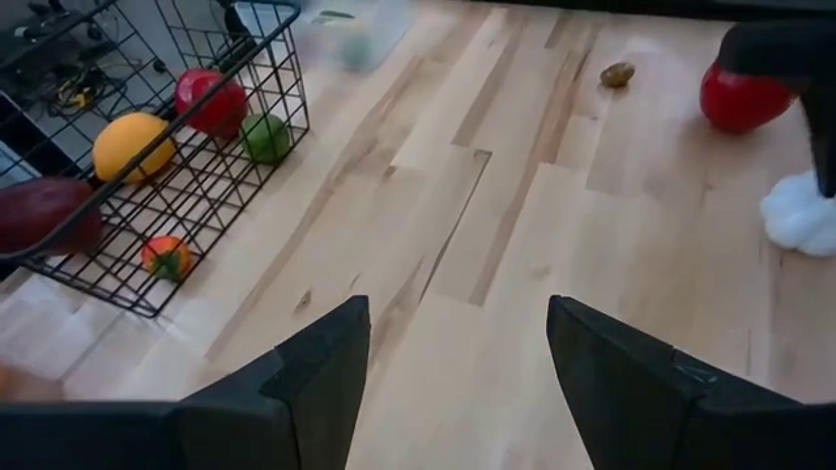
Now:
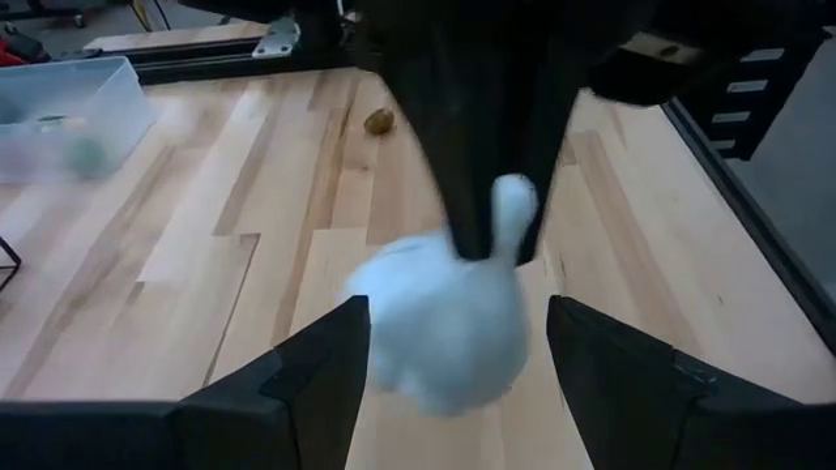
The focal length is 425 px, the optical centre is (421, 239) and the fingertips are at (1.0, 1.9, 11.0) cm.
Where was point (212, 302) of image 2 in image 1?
[448, 197]
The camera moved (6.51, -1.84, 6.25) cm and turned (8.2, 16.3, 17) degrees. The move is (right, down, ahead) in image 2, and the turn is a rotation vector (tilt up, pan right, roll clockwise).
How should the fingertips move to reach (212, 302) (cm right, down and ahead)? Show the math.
Match in image 1: (448, 197)
Lens distortion: small
Corrected for the turn = (448, 197) rotated by (-8.2, -16.3, -17) degrees = (322, 269)
Shift in x = 322 - 212 = 110 px
Pixels from centre = 322 - 421 = -99 px
Depth = (focal length * move right - pixels from centre * move ahead) / shift = (425 * 6.51 - (-99) * 6.25) / 110 = (2766.75 - (-618.75)) / 110 = 3385.5 / 110 = 30.8 cm
Right of the camera ~ -15.3 cm
Down from the camera ~ 4.6 cm
From the fingertips = (right, down, depth) - fingertips = (-15.3, 4.6, 30.8) - (1.0, 1.9, 11.0) = (-16.3, 2.7, 19.8) cm
Between the fingers? no
